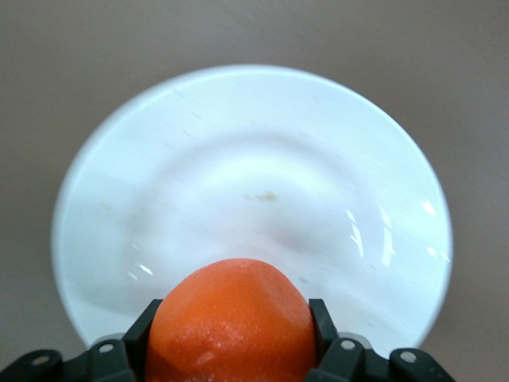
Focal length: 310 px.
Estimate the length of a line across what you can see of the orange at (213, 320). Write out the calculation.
Actual size ≈ 6.5 cm
Edge pixels: (153, 320), (312, 320)
Apparent size = 312 - 153 = 159 px
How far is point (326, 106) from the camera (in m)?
0.170
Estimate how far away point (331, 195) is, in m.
0.191
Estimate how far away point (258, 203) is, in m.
0.193
